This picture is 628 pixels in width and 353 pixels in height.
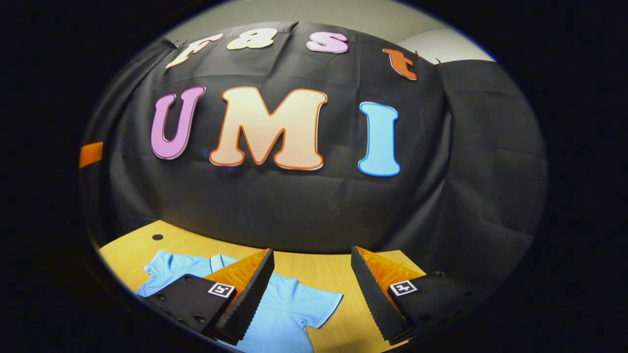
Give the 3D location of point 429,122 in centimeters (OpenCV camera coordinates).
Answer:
(53.9, -30.5, 53.8)

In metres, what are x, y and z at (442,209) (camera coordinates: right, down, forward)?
(0.641, 0.167, 0.577)

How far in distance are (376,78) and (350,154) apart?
42.7 centimetres

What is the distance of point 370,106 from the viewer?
19.33 inches

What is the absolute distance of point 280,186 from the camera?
0.465 meters

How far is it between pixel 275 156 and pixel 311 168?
0.114m

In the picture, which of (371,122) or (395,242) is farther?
(395,242)

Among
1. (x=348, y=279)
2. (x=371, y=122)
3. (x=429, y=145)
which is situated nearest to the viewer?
(x=348, y=279)

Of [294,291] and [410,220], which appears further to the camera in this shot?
[410,220]

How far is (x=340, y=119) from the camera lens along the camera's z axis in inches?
18.84

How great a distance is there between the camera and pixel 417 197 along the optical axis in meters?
0.564

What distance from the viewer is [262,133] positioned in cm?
43.7

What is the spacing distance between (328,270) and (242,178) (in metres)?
0.425

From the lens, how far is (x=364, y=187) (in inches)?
19.79

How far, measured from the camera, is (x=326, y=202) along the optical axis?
493 mm

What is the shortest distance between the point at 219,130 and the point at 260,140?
5.96 inches

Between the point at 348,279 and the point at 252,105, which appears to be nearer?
the point at 348,279

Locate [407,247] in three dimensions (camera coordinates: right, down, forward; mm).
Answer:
(450, 368, 595)

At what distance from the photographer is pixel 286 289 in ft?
1.011

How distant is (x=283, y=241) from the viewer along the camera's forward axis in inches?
19.73

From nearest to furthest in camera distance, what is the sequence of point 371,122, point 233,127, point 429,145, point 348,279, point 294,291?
1. point 294,291
2. point 348,279
3. point 233,127
4. point 371,122
5. point 429,145

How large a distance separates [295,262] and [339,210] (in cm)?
24.6

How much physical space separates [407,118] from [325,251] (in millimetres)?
691
